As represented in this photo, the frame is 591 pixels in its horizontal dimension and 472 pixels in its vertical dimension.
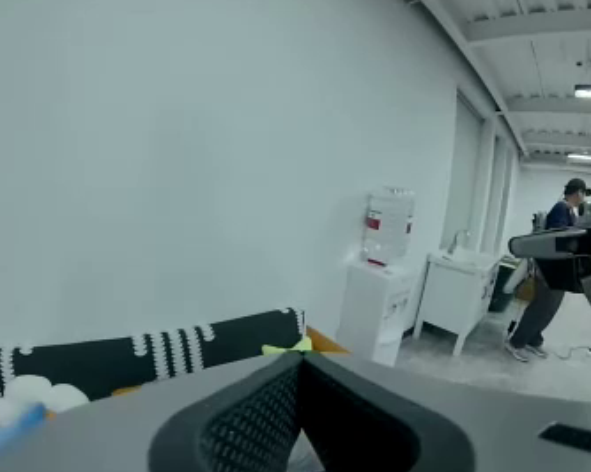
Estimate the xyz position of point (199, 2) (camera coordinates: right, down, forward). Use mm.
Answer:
(-364, -865, 756)

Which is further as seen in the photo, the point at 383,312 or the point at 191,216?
the point at 383,312

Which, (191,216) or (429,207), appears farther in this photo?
(429,207)

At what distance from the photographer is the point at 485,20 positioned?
1.63 metres

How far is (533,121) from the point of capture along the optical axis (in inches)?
137.23

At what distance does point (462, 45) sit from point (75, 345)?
3316 millimetres

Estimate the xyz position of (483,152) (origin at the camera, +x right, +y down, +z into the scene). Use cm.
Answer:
(282.7, -121.7, 338.6)

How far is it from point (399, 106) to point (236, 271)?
1471mm

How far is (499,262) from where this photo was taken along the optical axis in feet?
8.26

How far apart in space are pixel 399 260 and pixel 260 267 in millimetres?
798

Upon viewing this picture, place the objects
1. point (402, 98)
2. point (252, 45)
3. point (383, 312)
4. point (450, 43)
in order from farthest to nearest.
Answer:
point (450, 43), point (402, 98), point (383, 312), point (252, 45)

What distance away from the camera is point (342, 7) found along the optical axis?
1154 millimetres

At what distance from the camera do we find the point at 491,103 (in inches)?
118.66

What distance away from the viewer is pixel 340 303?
1576mm

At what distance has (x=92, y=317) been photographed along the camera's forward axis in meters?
0.78

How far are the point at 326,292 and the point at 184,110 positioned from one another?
1140 millimetres

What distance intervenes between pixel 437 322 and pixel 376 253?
133.4 centimetres

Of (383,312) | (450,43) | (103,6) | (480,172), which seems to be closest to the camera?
(103,6)

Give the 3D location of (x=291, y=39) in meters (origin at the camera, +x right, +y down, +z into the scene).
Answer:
(-0.022, -0.884, 1.025)

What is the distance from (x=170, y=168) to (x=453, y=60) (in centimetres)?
276.0

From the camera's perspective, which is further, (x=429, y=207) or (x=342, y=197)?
(x=429, y=207)

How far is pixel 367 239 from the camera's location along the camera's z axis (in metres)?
1.54

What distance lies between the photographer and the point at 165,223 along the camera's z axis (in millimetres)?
888
